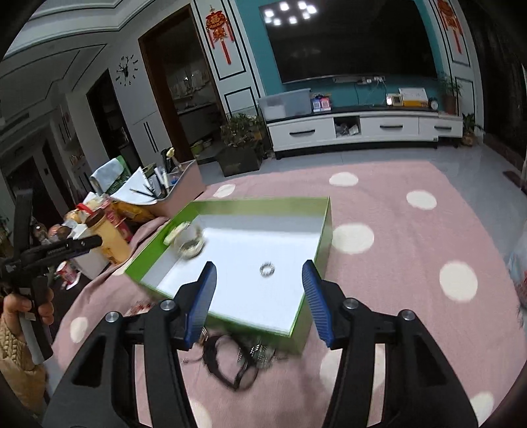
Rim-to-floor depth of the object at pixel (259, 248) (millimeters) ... 72 mm
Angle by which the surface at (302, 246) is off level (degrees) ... 3°
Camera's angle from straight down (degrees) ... 57°
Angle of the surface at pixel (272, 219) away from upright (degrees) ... 1°
